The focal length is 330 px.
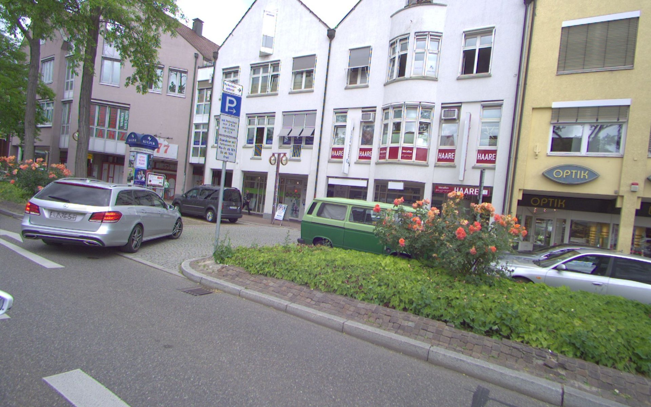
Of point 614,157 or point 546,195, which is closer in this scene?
point 614,157

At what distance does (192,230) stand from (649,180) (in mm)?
17836

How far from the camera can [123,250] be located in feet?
24.1

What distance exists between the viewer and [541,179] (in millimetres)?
14554

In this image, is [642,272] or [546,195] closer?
[642,272]

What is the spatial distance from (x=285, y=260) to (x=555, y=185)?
13.4m

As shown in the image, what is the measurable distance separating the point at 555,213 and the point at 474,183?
4.59 metres

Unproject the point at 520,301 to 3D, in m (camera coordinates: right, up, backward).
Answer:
(2.58, -1.14, -4.46)

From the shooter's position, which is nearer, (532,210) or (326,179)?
(532,210)

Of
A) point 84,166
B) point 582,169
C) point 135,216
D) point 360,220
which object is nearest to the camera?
point 135,216

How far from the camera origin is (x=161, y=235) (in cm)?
928

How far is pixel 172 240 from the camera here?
10.2m

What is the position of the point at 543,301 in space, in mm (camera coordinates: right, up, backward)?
(2987, -1181, -4627)

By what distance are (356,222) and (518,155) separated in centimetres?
973

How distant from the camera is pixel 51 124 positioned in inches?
1128

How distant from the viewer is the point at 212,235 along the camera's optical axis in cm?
1279

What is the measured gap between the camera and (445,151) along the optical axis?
55.0 feet

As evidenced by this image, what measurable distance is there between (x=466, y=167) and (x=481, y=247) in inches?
479

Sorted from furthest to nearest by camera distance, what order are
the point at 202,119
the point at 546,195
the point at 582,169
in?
the point at 202,119 → the point at 546,195 → the point at 582,169

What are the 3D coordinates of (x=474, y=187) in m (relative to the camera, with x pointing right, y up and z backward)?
(7.24, 1.21, -16.47)

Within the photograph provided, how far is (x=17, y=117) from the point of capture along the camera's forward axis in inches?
789

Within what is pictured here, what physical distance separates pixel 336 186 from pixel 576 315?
61.4 feet

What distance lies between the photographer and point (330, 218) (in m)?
10.00
